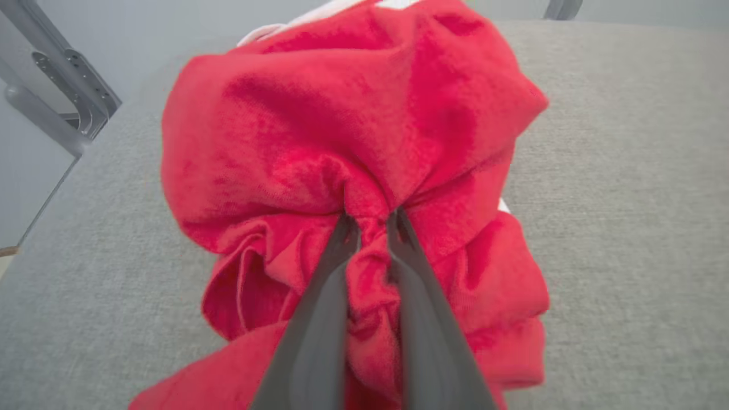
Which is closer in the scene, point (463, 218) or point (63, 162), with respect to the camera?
point (463, 218)

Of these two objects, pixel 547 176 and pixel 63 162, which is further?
pixel 63 162

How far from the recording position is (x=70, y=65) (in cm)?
55.7

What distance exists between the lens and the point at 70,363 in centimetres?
11.3

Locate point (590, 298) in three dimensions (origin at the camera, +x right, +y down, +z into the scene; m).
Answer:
(0.097, 0.044, 0.115)

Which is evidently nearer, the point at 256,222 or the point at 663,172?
the point at 256,222

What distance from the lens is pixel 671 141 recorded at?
0.534 ft

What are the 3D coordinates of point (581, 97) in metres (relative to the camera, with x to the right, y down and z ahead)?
(0.154, -0.070, 0.190)

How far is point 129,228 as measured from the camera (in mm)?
150

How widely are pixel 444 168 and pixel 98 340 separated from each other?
166 millimetres

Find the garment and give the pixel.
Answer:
(342, 114)

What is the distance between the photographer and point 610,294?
115 millimetres

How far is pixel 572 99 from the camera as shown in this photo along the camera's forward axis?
0.621 feet

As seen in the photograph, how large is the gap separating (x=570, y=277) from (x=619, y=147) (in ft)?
0.322

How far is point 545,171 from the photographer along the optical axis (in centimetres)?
15.3

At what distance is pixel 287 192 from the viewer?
9.6 cm

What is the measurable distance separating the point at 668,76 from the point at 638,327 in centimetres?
22.6

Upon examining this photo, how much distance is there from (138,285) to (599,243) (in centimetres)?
22.2
